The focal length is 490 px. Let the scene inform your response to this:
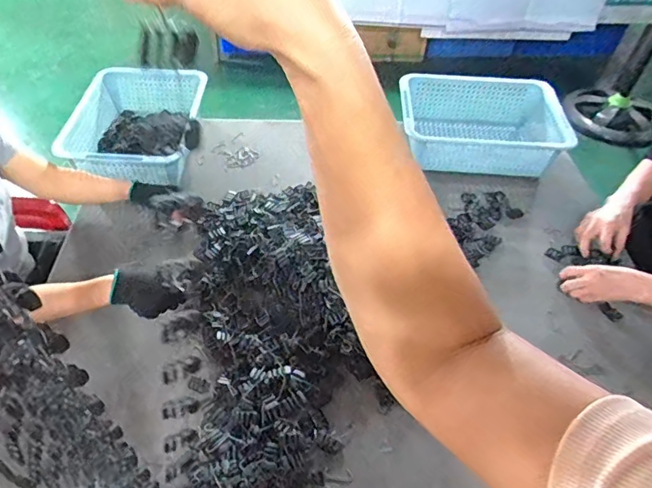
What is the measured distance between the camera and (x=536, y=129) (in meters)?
1.388

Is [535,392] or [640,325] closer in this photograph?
[535,392]

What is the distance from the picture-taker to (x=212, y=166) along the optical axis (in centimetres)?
123.1

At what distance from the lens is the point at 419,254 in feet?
0.908

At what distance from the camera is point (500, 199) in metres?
1.231

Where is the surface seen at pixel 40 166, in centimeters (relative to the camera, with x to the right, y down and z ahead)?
(-60.8, -16.5, 100.0)

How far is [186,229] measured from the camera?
1064 mm

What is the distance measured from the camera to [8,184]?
3.291 ft

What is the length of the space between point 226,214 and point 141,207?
0.186 meters

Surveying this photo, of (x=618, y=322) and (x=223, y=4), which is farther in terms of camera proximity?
(x=618, y=322)

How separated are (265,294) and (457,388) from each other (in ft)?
2.235

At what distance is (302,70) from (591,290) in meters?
0.975

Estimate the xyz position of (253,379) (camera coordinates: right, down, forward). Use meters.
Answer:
(-0.124, 0.229, 0.825)

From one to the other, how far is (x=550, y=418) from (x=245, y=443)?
600mm

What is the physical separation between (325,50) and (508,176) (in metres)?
1.197

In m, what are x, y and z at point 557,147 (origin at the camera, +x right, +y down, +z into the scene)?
(0.554, -0.233, 1.239)

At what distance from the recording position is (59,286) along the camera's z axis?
835mm

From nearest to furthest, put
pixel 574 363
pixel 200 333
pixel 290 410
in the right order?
pixel 290 410, pixel 200 333, pixel 574 363

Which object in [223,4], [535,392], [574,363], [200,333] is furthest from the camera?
[574,363]

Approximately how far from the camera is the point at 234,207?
3.646 ft

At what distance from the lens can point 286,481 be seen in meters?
0.737

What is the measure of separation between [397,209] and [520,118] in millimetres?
1280

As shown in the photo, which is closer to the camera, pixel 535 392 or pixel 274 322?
pixel 535 392
